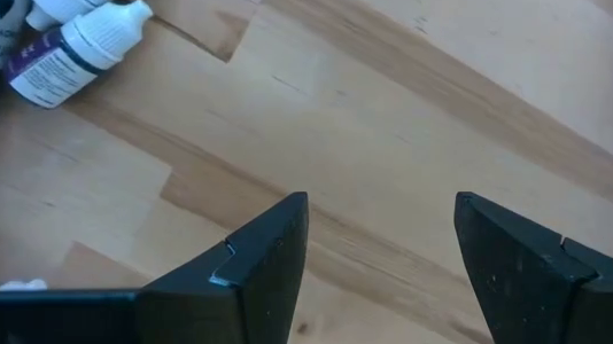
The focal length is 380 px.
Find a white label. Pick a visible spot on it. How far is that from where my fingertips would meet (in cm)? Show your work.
Where the fingertips would meet: pixel (392, 214), depth ~ 10.9 cm
White label: pixel (54, 77), depth ~ 11.8 cm
Forward = object depth - fingertip depth = 11.8 - 10.9 = 0.9 cm
Right of the fingertips ~ -10.7 cm
Down from the fingertips ~ -4.2 cm
Distance = sqrt(forward**2 + right**2 + down**2) = sqrt(0.9**2 + (-10.7)**2 + (-4.2)**2) = 11.5 cm
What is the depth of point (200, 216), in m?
0.14
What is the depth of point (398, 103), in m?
0.14
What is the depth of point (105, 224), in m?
0.14
